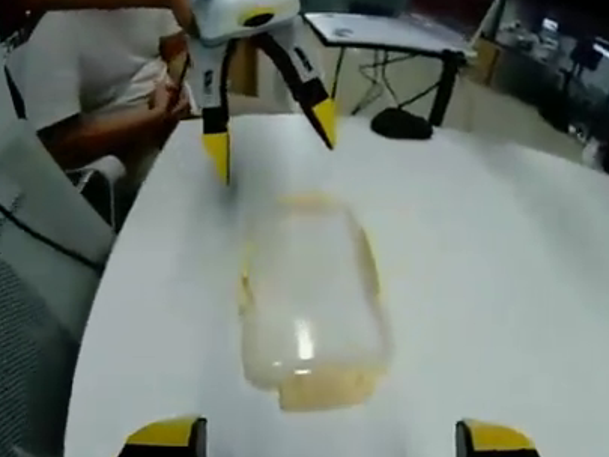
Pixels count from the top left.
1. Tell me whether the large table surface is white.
Yes, it is.
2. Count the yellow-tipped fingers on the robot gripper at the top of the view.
Two fingers
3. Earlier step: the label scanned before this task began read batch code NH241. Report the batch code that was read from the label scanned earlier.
NH241
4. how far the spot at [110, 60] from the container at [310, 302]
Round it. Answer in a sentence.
The straight-line distance between the spot at [110, 60] and the container at [310, 302] is 72 cm.
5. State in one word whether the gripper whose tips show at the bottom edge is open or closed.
Open
